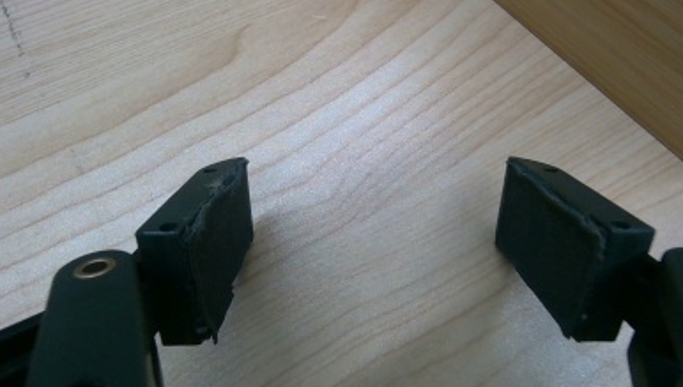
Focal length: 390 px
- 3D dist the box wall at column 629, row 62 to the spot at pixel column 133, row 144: 0.15 m
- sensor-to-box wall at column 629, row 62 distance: 0.11 m
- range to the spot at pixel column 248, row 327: 0.09 m
